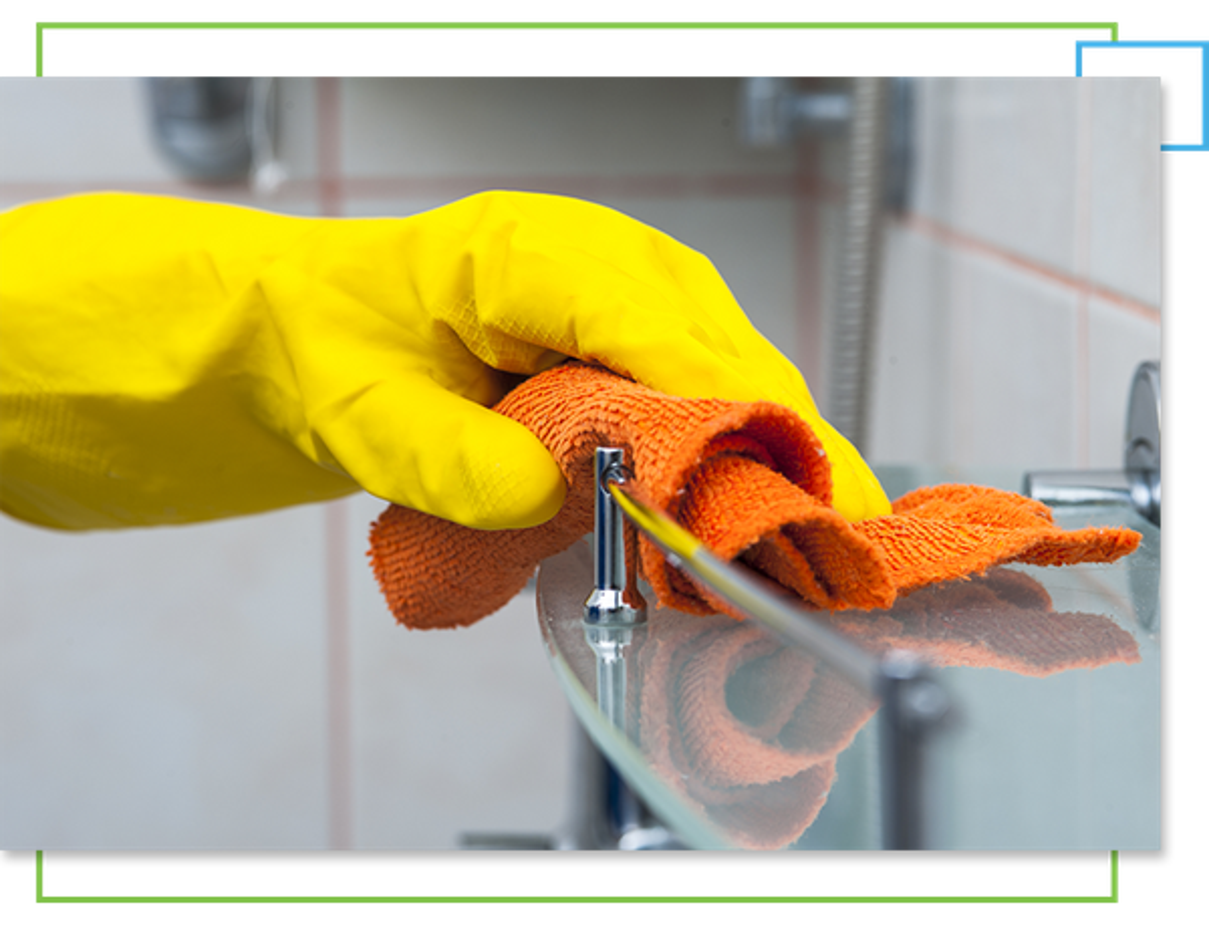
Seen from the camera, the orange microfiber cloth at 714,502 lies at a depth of 50.8 cm.
